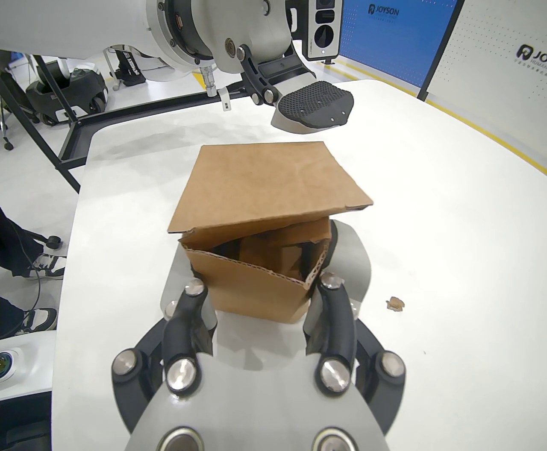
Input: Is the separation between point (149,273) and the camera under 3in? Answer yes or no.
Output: no
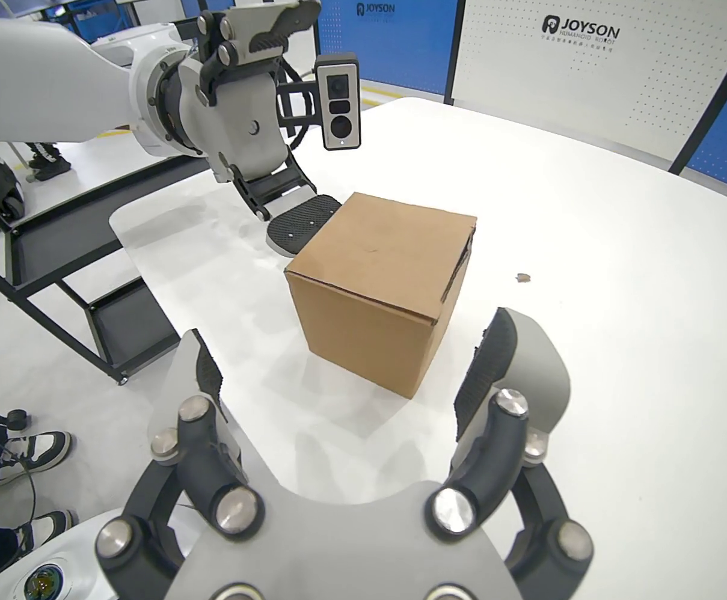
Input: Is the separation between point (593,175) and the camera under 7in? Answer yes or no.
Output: no
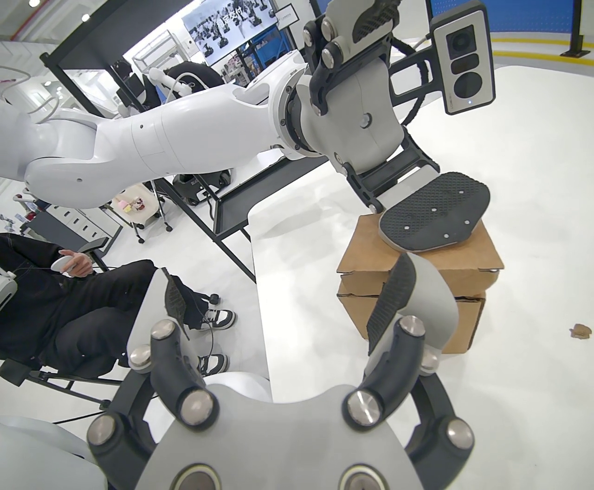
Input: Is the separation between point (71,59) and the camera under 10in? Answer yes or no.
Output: no
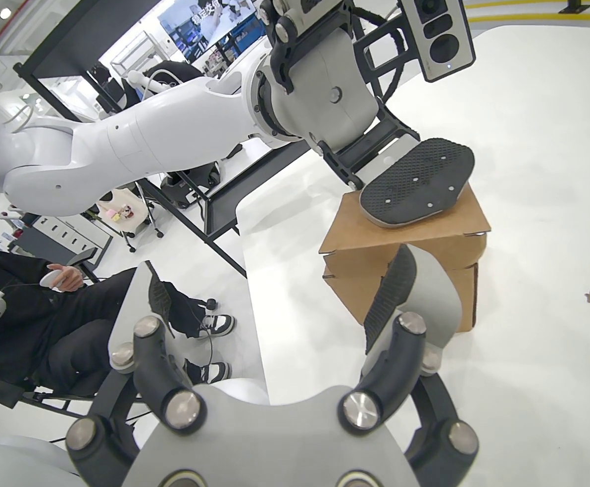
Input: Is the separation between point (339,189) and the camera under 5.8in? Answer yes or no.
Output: no
